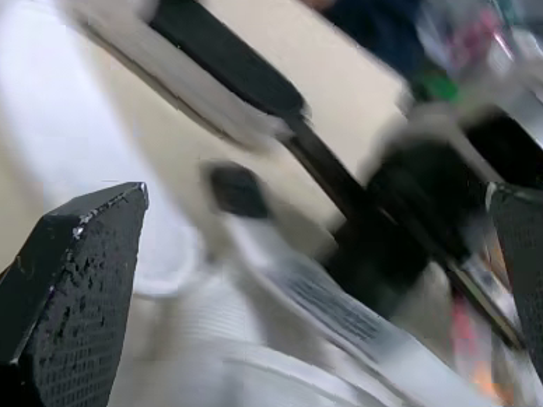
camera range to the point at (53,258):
7 cm
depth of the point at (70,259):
7 cm
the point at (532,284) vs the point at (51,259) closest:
the point at (51,259)
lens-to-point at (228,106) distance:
31 cm
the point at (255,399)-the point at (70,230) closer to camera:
the point at (70,230)
